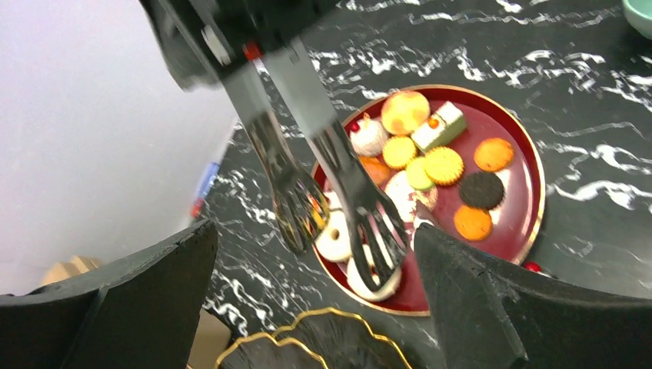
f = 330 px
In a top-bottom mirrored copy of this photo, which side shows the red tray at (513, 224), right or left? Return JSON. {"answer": "right"}
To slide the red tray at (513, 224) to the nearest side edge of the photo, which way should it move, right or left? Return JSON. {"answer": "right"}
